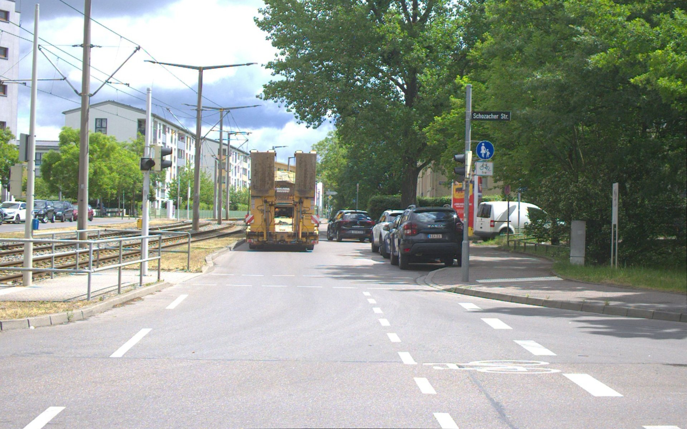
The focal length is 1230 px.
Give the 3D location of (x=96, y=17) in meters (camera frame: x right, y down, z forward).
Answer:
(-8.52, -6.66, 42.72)

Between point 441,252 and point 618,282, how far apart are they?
330 inches

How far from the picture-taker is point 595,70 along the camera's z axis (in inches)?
1037

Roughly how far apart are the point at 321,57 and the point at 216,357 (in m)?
51.9

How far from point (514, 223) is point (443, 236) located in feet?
73.1

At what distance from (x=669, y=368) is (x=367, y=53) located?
52.3 meters

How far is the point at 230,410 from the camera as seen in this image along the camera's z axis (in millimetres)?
9300

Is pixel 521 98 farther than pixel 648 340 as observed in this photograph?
Yes

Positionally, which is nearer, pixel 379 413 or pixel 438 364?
pixel 379 413

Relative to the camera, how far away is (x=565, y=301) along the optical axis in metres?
20.1

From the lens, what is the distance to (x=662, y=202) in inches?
1158

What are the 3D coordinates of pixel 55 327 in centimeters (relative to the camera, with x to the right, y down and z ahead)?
(-355, 145, 1523)

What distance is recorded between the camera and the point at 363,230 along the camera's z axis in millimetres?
54610

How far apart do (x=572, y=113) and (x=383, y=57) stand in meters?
33.9

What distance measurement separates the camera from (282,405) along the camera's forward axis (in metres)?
9.66

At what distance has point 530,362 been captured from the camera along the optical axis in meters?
12.8

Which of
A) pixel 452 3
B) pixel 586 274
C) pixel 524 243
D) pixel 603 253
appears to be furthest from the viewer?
pixel 452 3

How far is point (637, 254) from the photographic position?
2872 cm

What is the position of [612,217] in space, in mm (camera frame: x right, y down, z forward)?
(6432, 182, 29072)

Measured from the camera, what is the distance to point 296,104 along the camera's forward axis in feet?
217

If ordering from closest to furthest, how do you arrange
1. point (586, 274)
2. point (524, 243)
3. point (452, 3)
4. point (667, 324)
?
point (667, 324) → point (586, 274) → point (524, 243) → point (452, 3)

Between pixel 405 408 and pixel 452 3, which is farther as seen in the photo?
pixel 452 3

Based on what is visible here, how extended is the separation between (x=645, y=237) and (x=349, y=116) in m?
36.1
